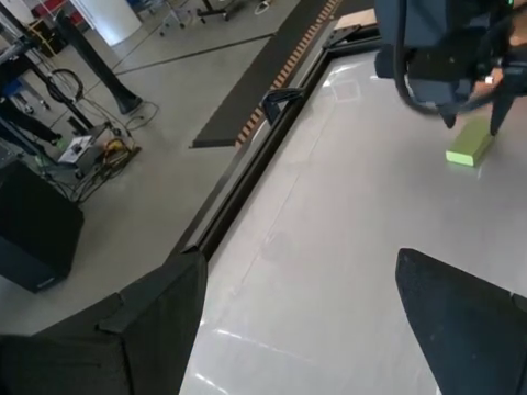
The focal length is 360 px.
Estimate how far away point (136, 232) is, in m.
2.042
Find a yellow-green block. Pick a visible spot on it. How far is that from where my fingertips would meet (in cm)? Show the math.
Where the fingertips would meet: at (304, 262), depth ≈ 11.0 cm
Yellow-green block: at (473, 140), depth ≈ 37.8 cm
Ahead = object depth − fingertip depth = 37.8 − 11.0 = 26.8 cm
Right of the fingertips ≈ 20.7 cm
Down from the fingertips ≈ -8.3 cm
Straight-line distance = √(ahead² + right² + down²) = √(26.8² + 20.7² + (-8.3)²) = 34.9 cm
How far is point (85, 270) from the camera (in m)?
2.001
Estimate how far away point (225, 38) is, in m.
3.543
